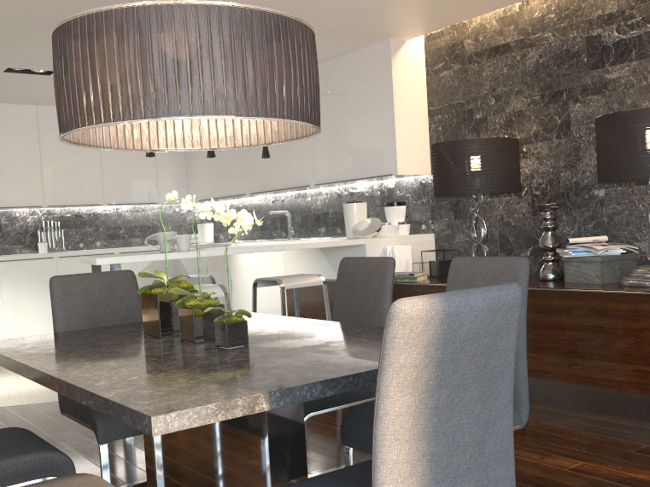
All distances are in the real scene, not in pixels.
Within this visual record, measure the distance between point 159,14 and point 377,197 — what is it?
4.54 m

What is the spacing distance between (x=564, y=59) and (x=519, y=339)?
2967 millimetres

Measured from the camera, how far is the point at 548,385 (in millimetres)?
4297

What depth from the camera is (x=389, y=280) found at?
3079 millimetres

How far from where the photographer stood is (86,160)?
808 centimetres

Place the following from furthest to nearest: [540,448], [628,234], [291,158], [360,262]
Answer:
[291,158] → [628,234] → [540,448] → [360,262]

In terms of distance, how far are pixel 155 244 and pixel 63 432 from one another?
4.59 meters

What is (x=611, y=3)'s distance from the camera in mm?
4567

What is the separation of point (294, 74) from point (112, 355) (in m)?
0.99

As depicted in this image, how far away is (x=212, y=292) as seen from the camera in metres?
2.47

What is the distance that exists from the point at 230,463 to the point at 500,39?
402cm

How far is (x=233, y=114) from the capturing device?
2.05 meters

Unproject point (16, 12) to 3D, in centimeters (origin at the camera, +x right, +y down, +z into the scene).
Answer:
(-185, -139, 466)

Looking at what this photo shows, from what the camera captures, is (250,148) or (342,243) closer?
(342,243)

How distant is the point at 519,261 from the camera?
2.54 metres

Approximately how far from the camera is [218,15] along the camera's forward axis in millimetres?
2034

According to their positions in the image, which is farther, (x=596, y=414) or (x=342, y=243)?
(x=342, y=243)

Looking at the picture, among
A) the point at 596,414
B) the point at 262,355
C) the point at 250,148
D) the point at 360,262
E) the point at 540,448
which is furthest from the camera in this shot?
the point at 250,148

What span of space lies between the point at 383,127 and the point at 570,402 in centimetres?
262

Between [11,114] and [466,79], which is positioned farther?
[11,114]

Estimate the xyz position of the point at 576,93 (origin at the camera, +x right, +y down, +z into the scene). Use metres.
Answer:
(1.63, -0.97, 4.80)

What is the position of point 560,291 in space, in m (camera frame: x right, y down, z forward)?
(1.32, 0.27, 4.14)

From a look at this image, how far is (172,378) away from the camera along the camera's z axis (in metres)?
1.83
